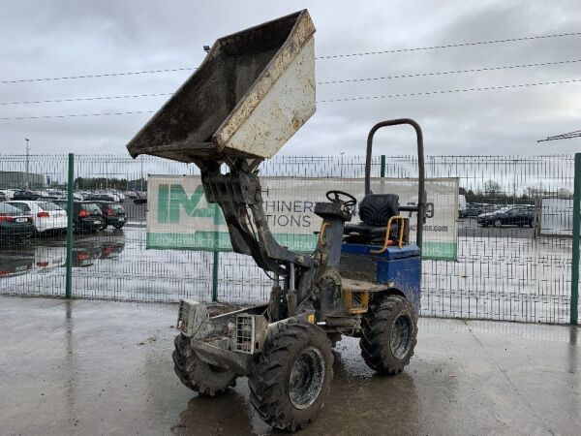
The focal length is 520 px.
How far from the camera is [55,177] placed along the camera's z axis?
985cm

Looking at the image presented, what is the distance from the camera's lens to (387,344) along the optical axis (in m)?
5.45

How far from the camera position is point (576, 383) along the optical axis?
5.52 metres

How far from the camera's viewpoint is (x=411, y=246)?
623 cm

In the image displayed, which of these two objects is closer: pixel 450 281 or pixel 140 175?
pixel 140 175

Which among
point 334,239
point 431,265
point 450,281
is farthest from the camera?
point 431,265

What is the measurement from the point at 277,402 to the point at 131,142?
8.22ft

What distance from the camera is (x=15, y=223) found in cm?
1698

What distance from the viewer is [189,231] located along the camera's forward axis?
9109mm

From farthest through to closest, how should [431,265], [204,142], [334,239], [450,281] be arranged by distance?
[431,265] > [450,281] > [334,239] > [204,142]

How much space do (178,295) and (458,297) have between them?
542 centimetres

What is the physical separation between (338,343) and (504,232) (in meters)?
5.27

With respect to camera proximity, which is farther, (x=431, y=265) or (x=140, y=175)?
(x=431, y=265)

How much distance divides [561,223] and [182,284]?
7.34 m

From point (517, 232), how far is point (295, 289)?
7.41 metres

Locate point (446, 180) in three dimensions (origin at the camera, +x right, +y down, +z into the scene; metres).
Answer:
(2.48, -0.59, 8.27)

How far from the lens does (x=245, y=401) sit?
16.1ft

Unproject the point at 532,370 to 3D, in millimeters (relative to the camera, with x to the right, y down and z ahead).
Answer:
(2720, 1717, 5879)

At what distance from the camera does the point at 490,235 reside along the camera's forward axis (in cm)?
1044

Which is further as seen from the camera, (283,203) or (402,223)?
(283,203)

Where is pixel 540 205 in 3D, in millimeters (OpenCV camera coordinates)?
(4221, -204, 8805)

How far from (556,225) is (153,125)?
7.52 metres

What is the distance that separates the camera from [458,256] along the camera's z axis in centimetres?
933
